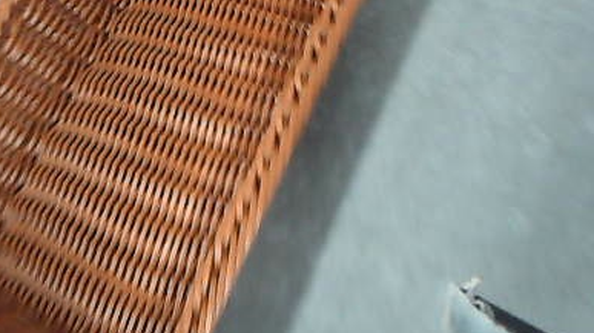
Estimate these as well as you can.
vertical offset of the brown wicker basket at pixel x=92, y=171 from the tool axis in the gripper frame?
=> 6.3 centimeters down
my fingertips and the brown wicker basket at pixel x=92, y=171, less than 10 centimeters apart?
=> no
